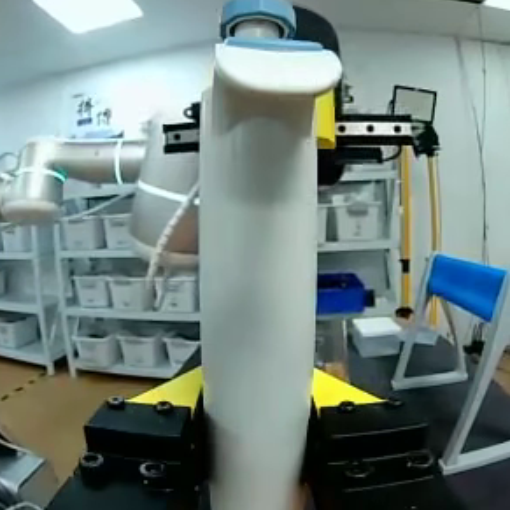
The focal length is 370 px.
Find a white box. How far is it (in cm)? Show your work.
Pixel: (358, 219)
Edge pixels: (333, 221), (379, 221)
Size in pixels = 379 - 333 = 46 px
Real size: about 28.0 cm
Distance = focal length * real size / size in pixels = 370 * 28.0 / 46 = 225.2 cm
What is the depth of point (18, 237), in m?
2.413
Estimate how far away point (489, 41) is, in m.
2.475
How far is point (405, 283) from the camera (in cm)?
201.7
